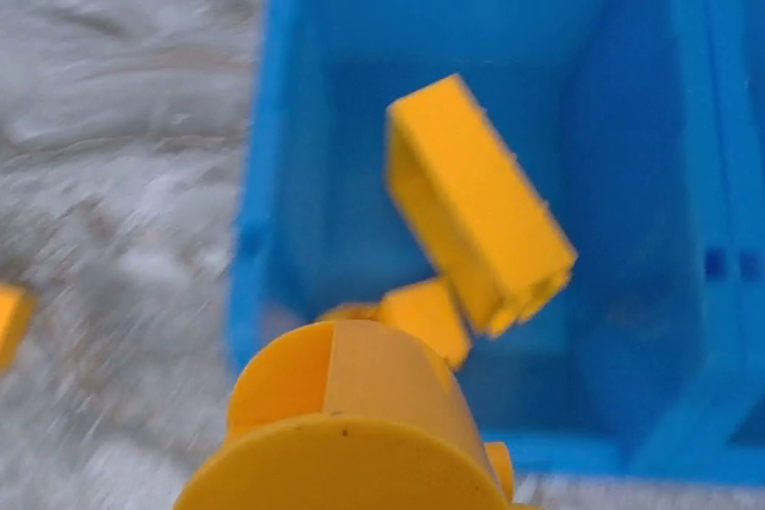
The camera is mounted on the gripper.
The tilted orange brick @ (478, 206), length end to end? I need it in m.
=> 0.107 m
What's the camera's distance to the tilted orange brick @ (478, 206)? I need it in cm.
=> 21.8 cm
